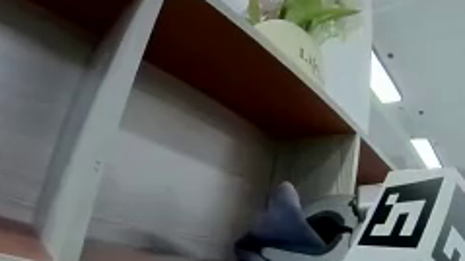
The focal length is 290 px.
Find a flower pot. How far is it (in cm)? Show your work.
Position in the image: (296, 45)
Opposite edges: (270, 19), (320, 69)
Span in the image = √((320 - 270)² + (69 - 19)²) = 71 px
Real span ≈ 8.3 cm
Distance = focal length · real span / span in the image = 290 · 8.3 / 71 = 33.9 cm
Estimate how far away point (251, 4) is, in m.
0.363
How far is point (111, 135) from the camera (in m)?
0.166
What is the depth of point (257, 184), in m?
0.439
